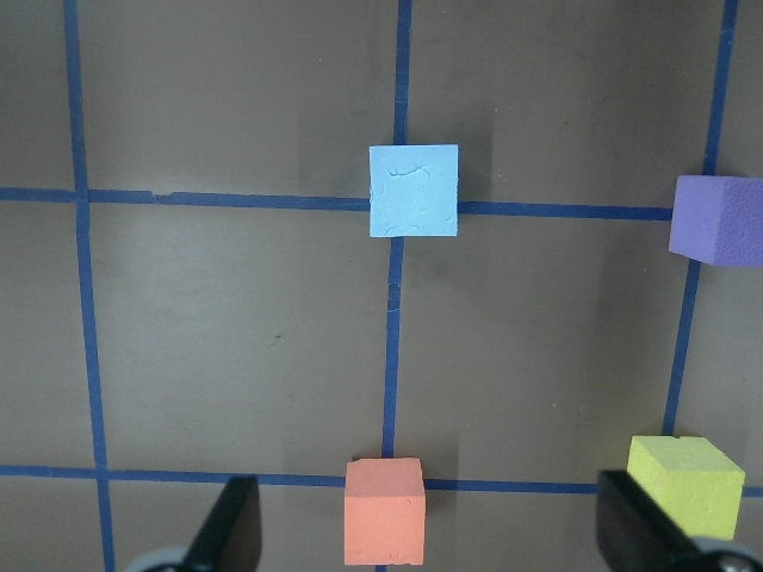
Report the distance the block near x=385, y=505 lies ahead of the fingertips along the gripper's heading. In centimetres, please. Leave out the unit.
24.9
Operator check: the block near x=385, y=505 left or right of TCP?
left
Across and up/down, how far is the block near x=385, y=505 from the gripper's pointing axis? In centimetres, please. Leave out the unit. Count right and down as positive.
-1.1, 13.8
